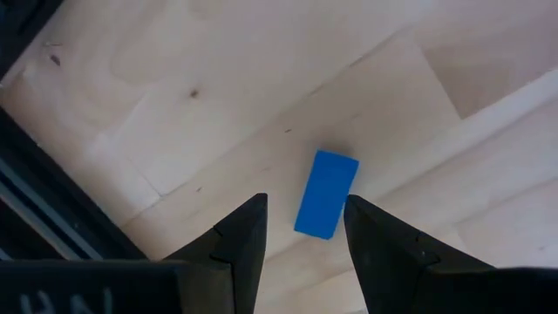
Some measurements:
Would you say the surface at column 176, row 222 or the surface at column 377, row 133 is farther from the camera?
surface at column 176, row 222
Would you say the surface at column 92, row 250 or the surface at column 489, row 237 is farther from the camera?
surface at column 92, row 250
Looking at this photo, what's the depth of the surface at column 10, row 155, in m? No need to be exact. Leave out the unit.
0.15
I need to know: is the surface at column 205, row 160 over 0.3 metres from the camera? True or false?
False
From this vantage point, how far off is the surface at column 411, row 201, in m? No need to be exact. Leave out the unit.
0.13
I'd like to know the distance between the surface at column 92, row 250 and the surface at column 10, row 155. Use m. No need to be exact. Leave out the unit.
0.07
